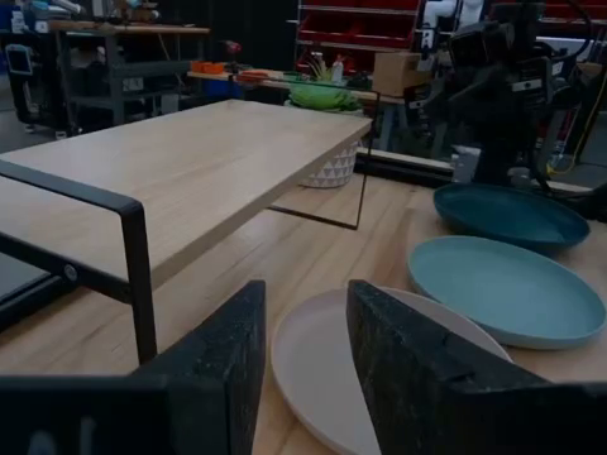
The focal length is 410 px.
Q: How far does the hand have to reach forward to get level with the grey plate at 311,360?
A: 17.8 cm.
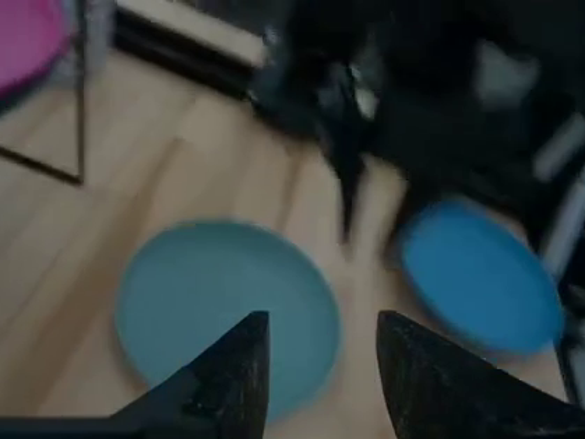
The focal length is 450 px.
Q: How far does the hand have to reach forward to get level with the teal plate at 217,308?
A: 24.7 cm.
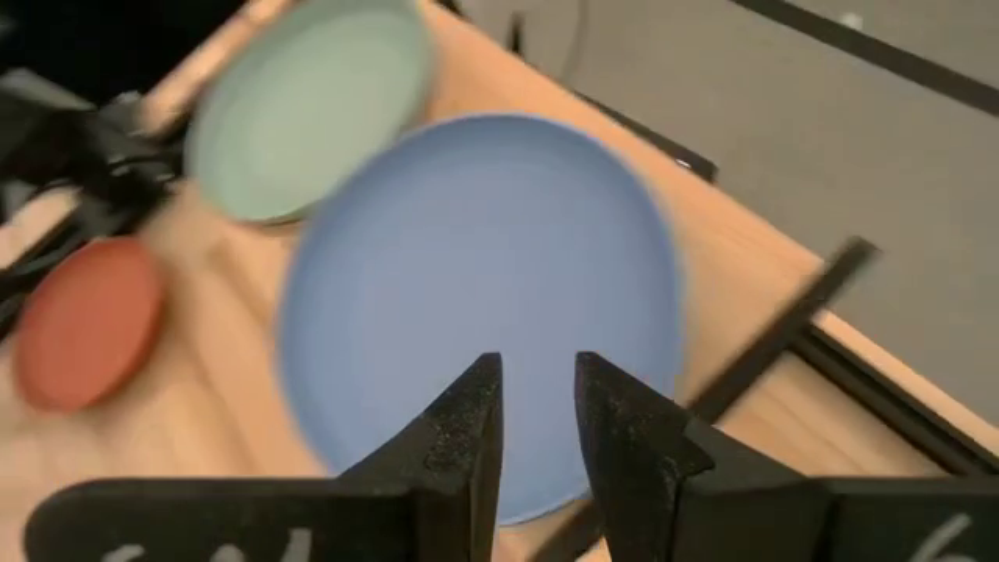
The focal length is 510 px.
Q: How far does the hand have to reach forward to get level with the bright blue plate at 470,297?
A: 16.8 cm.
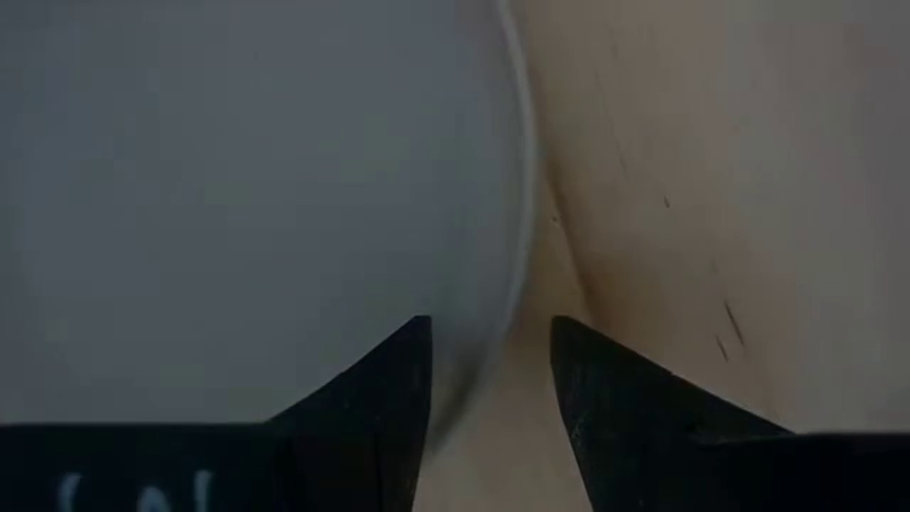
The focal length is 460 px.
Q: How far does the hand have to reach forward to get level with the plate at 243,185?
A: 2.7 cm.
